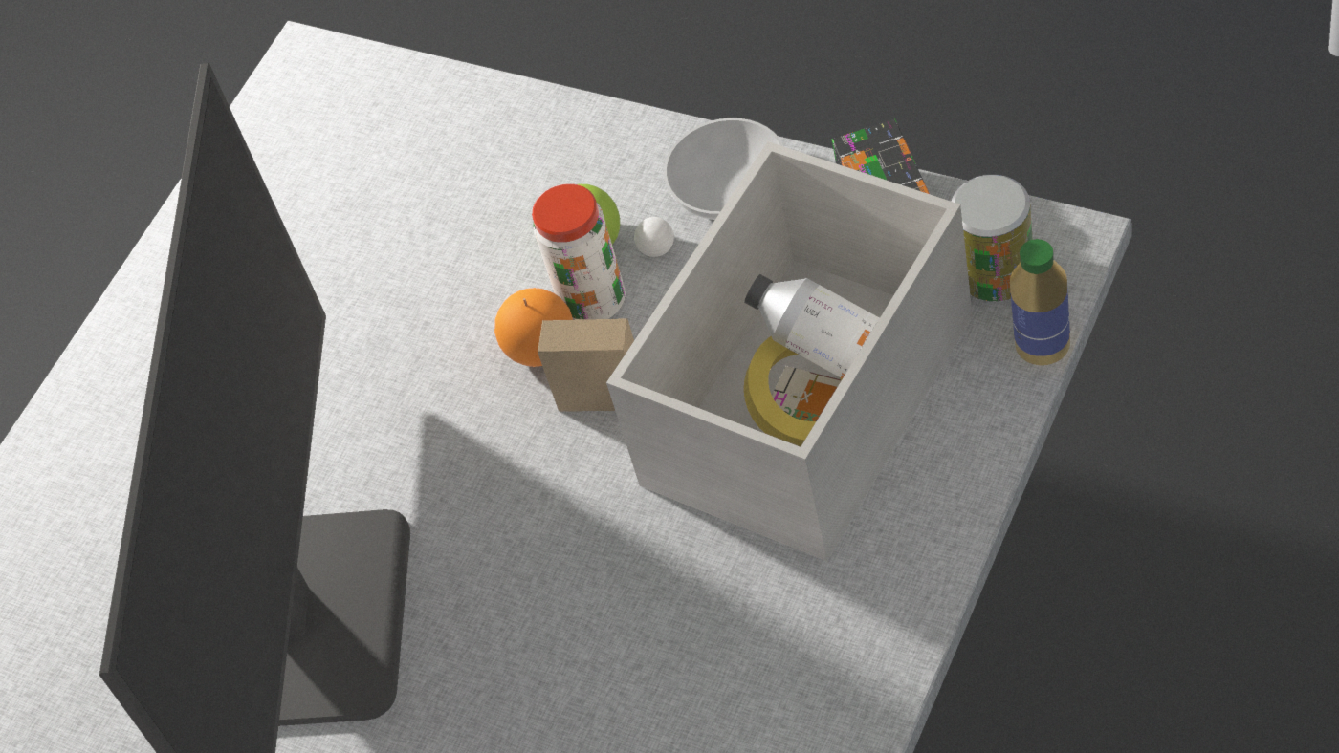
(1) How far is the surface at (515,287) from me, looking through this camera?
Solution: 2.47 meters
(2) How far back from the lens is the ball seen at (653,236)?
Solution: 2.43 meters
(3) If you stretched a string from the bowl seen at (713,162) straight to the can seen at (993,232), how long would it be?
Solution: 0.36 meters
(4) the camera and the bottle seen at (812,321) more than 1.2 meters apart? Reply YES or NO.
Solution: YES
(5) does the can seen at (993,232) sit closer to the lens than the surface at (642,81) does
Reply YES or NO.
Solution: YES
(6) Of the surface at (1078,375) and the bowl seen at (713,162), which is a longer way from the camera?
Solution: the surface at (1078,375)
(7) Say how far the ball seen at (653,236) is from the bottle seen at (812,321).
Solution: 0.29 meters
